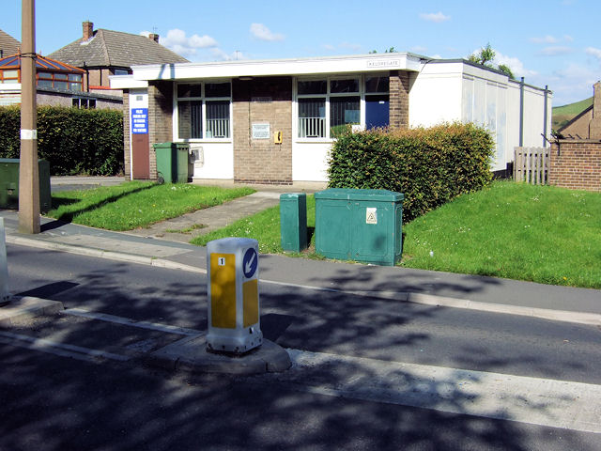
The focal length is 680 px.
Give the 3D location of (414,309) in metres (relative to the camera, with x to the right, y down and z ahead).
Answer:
(1.48, 1.09, 8.75)

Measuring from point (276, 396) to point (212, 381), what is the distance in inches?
24.8

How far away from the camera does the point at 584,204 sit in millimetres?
15000

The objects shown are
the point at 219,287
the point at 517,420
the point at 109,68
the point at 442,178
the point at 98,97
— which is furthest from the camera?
the point at 109,68

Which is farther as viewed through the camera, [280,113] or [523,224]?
[280,113]

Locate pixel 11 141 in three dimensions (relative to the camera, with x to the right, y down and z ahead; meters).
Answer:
(-10.70, -3.11, 25.05)

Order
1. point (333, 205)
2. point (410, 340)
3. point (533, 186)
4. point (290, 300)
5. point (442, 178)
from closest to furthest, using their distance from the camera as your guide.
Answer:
point (410, 340) → point (290, 300) → point (333, 205) → point (442, 178) → point (533, 186)

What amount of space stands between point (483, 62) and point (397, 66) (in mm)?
20424

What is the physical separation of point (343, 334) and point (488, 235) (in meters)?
6.09

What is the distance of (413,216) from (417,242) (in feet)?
5.74

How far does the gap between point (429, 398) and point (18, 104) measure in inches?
965

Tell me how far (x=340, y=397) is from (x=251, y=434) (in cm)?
101

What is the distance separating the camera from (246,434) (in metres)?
4.81

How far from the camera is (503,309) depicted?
873 centimetres

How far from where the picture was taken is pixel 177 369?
6.08 meters

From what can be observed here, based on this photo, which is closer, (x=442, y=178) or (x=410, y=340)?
(x=410, y=340)

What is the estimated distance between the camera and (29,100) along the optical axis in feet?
43.3

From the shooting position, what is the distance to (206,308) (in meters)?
8.41

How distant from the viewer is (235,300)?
6.14 m

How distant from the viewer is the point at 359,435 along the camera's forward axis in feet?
15.8

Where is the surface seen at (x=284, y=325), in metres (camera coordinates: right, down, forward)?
(-0.19, 1.15, 7.77)

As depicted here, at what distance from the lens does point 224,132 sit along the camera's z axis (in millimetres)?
21047

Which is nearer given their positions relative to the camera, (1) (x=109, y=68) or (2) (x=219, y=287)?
(2) (x=219, y=287)
